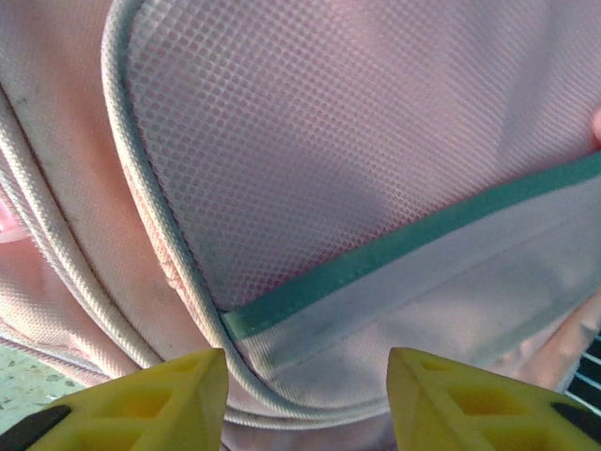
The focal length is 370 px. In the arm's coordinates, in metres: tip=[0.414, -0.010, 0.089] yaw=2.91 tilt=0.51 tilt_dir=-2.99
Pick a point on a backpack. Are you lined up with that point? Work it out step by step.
Backpack: pixel (307, 187)
Spot straight below the gripper: (281, 335)
Gap right in the image ≈ 0.010 m
Gap up in the image ≈ 0.042 m
Image right, in the arm's axes = (cos(yaw), sin(yaw)) = (cos(2.91), sin(2.91)) = (-0.973, 0.230)
Image up, in the arm's axes = (-sin(yaw), cos(yaw)) = (-0.230, -0.973)
Move = gap right · image right + gap up · image up = 0.010 · (-0.973, 0.230) + 0.042 · (-0.230, -0.973) = (-0.019, -0.039) m
Goal = tip + move = (0.414, -0.010) + (-0.019, -0.039) = (0.395, -0.049) m
Distance to move = √((-0.019)² + (-0.039)²) = 0.043 m
Lined up (within 0.02 m)? 0.043 ≥ 0.02, so no
